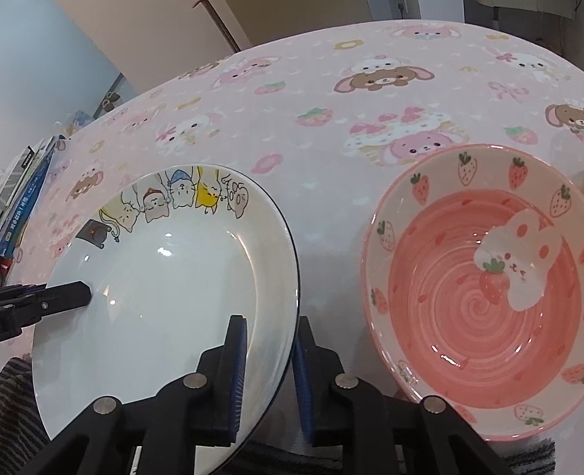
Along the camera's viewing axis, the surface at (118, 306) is 17.7 centimeters out.
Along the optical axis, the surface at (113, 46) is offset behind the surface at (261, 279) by 110.9 centimeters.
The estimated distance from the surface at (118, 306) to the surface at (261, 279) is 11.2 centimeters.
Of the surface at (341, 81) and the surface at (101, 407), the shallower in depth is the surface at (101, 407).
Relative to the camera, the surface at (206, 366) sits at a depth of 8.3 centimeters.
